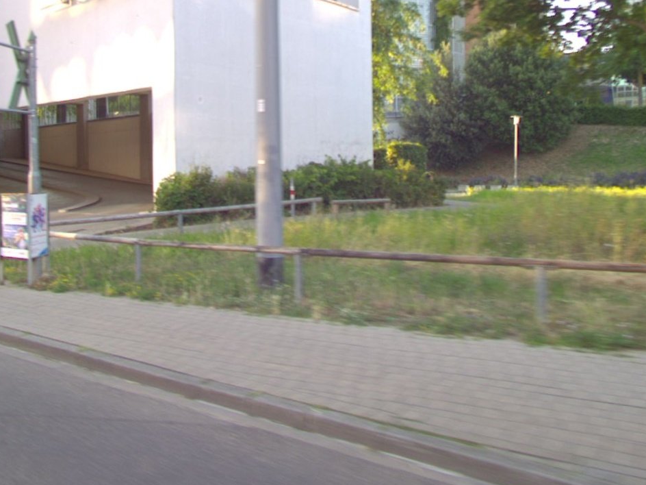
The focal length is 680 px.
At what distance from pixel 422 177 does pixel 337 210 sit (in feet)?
36.3

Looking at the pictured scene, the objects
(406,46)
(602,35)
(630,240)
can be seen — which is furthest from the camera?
(406,46)

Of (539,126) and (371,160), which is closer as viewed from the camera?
(371,160)

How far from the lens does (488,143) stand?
54.2 metres

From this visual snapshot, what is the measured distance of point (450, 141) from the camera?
49.3m

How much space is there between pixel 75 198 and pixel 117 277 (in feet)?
65.3

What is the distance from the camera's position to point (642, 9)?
15.4 metres

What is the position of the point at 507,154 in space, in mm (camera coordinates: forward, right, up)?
(51778, 13681, 6474)

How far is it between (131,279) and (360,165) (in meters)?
13.0

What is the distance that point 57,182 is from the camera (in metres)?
31.9

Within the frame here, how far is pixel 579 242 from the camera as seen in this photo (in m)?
9.99

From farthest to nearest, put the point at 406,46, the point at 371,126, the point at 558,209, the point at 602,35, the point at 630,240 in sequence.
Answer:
the point at 406,46 > the point at 371,126 > the point at 602,35 > the point at 558,209 > the point at 630,240

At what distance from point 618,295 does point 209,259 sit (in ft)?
17.8

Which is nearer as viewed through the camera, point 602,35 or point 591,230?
point 591,230

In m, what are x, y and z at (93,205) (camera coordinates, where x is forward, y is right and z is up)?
(23.68, -8.16, 1.27)

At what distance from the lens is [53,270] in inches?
394

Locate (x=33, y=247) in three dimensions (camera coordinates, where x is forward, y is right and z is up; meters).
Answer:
(9.10, -3.96, -0.07)

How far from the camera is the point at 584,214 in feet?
36.0

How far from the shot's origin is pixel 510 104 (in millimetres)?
49839

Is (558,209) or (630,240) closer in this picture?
(630,240)

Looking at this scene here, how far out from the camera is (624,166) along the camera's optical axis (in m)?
45.6

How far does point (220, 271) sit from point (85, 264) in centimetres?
259

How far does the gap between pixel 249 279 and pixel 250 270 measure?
0.72 ft
